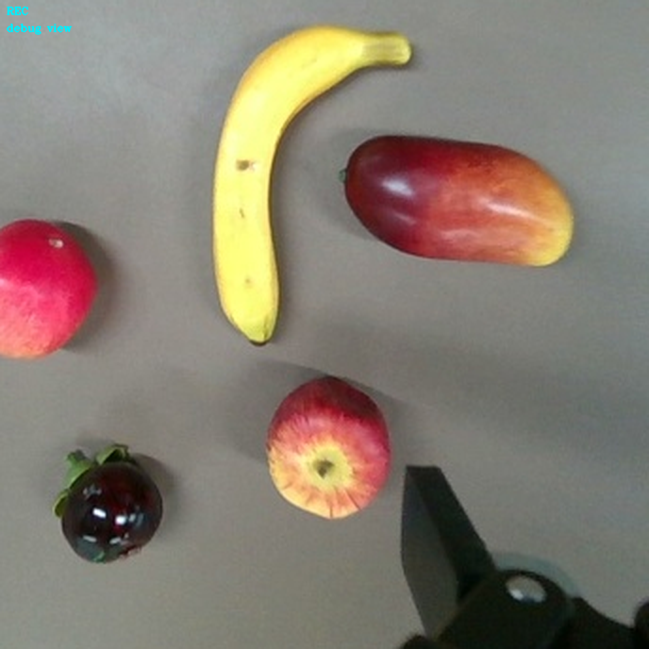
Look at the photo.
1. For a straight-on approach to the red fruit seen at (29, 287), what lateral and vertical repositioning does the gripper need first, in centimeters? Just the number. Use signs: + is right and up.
[-10.3, 0.7]
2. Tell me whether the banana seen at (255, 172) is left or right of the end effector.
right
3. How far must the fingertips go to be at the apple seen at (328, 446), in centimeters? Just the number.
23.9
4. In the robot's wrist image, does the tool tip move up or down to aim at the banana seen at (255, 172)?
up
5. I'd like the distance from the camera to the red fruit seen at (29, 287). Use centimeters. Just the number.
40.5
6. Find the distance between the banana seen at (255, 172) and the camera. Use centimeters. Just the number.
40.5
